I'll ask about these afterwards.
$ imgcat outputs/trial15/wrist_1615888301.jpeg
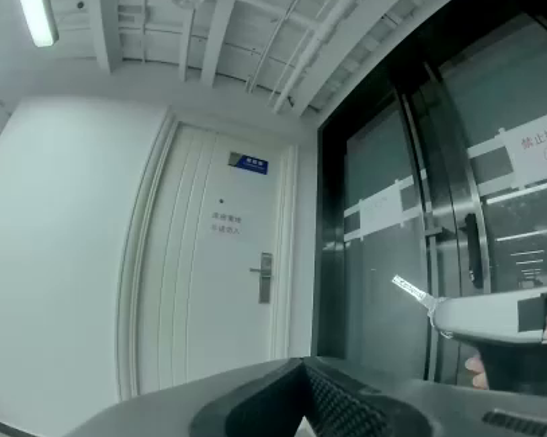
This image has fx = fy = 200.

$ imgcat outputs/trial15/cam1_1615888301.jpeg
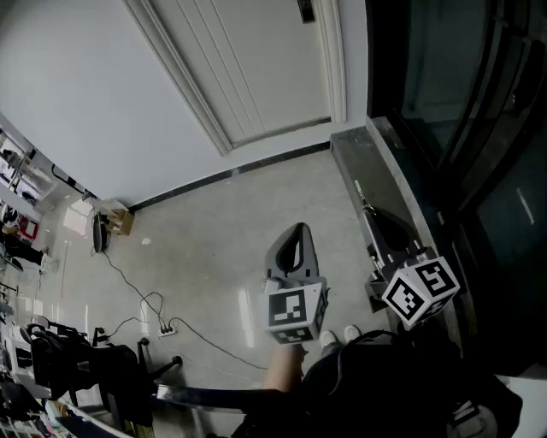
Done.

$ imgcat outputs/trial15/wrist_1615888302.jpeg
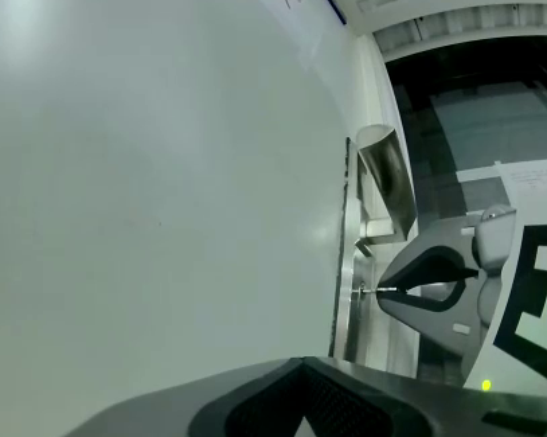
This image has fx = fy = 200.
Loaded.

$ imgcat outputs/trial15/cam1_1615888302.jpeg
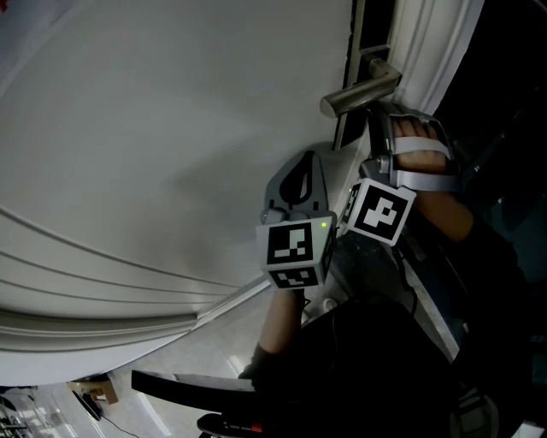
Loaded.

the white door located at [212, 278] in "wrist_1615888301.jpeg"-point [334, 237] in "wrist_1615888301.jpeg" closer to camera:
The white door located at [212, 278] in "wrist_1615888301.jpeg"
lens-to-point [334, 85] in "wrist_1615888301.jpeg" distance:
1.7 meters
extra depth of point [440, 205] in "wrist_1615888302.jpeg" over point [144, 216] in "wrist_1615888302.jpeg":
0.5 meters
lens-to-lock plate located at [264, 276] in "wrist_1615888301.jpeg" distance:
1.3 meters
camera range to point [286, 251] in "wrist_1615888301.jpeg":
1.4 meters
